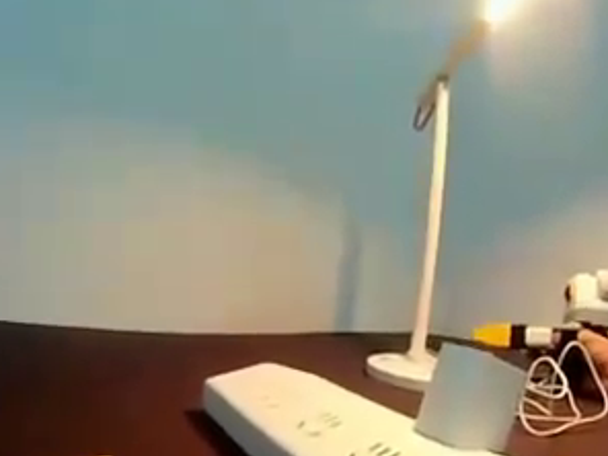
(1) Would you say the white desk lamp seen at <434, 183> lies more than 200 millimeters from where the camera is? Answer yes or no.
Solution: yes
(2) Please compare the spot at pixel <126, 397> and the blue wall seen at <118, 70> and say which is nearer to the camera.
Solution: spot at pixel <126, 397>
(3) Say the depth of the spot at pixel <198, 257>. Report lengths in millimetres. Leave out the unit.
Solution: 642
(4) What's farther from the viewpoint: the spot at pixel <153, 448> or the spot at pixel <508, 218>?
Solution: spot at pixel <508, 218>
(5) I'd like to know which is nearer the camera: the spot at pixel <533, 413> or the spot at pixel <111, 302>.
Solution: spot at pixel <533, 413>
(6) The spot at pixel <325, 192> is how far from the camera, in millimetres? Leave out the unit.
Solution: 781
